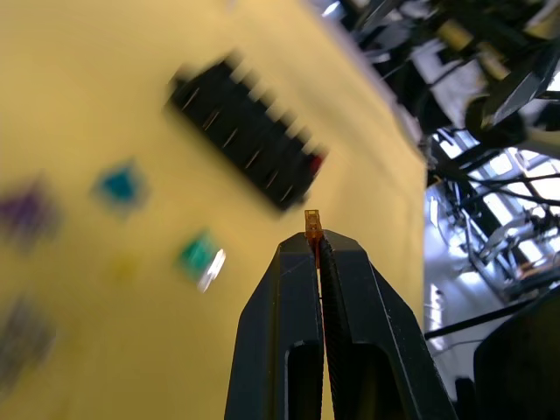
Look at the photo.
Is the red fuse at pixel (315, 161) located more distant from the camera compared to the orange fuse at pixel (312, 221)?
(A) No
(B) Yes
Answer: B
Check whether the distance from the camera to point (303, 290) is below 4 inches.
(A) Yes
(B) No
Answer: A
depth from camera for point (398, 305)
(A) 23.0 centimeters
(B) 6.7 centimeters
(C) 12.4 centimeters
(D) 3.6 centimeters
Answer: B
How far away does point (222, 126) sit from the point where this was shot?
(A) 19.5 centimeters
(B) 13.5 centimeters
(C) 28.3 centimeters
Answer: A
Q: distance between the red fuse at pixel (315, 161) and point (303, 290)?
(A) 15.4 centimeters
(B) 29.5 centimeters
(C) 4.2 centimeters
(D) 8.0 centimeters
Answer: A
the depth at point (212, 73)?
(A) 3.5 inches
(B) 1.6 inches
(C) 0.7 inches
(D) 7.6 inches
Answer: D
